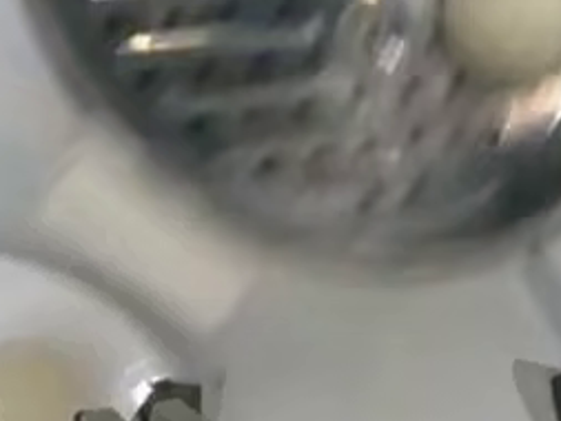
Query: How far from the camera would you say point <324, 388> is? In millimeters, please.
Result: 501 millimeters
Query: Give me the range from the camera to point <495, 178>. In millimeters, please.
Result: 328 millimeters
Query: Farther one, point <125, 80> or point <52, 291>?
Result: point <52, 291>
